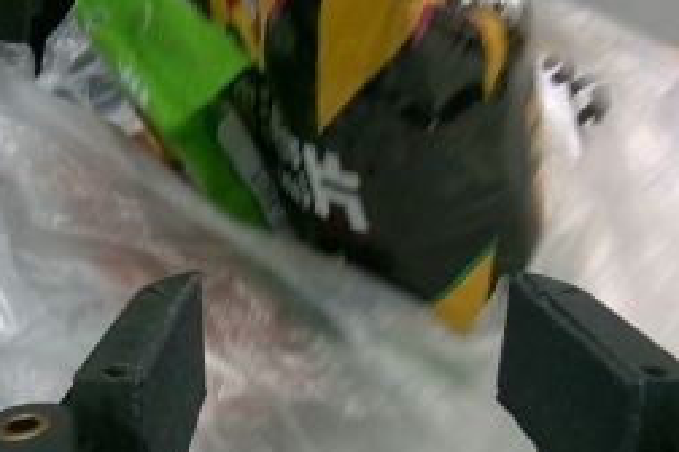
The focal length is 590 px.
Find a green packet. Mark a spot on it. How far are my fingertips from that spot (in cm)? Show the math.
Where the fingertips would meet: at (349, 321), depth: about 11.2 cm
Green packet: at (176, 57), depth: about 15.9 cm
Forward = object depth - fingertip depth = 15.9 - 11.2 = 4.7 cm
Right of the fingertips: about -4.3 cm
Down from the fingertips: about -6.9 cm
Distance = sqrt(forward^2 + right^2 + down^2) = sqrt(4.7^2 + (-4.3)^2 + (-6.9)^2) = 9.4 cm
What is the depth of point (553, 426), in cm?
8.7
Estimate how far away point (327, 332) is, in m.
0.167
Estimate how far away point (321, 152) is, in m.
0.141
